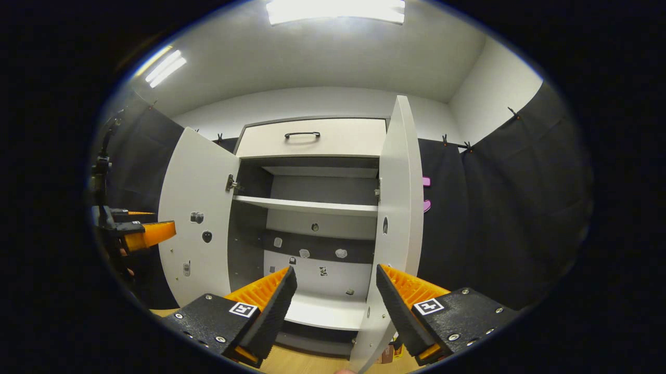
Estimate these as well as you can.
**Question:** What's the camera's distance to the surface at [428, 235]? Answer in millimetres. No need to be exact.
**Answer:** 753 millimeters

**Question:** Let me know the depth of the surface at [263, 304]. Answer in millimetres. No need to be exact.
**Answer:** 71 millimeters

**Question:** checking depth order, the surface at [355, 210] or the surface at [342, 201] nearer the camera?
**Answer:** the surface at [355, 210]

